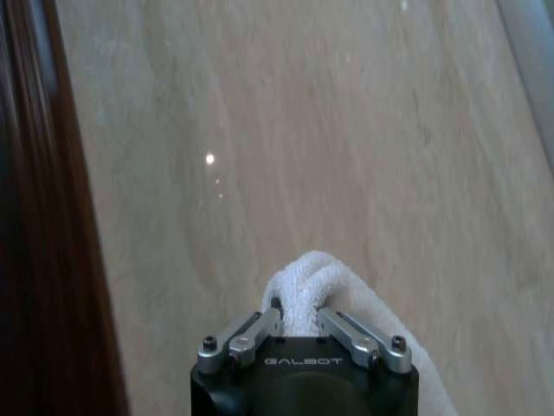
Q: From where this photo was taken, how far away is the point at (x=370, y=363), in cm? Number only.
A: 12.5
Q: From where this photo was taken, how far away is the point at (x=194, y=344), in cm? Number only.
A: 28.6
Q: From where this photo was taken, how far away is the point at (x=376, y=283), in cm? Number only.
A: 31.1
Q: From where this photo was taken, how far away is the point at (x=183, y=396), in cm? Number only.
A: 28.0
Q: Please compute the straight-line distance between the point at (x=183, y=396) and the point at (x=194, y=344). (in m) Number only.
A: 0.039
